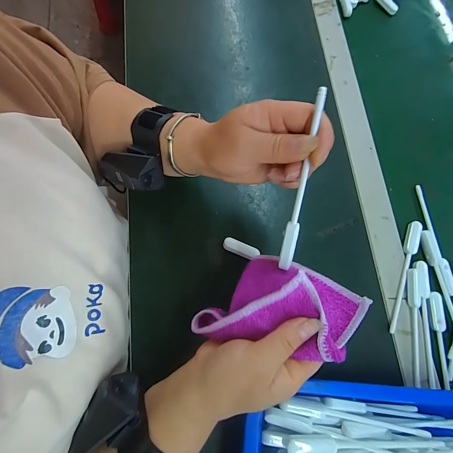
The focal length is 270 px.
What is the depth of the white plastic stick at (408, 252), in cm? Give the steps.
Opposite edges: (416, 221), (393, 333)
Real size ≈ 13.9 cm
Size in the image = √((416 − 393)² + (333 − 221)²) = 114 px
Distance from the camera = focal length × real size / size in the image = 270 × 13.9 / 114 = 32.9 cm
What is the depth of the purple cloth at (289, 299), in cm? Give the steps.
Opposite edges: (191, 321), (345, 358)
Real size ≈ 13.8 cm
Size in the image = √((345 − 191)² + (358 − 321)²) = 158 px
Distance from the camera = focal length × real size / size in the image = 270 × 13.8 / 158 = 23.6 cm
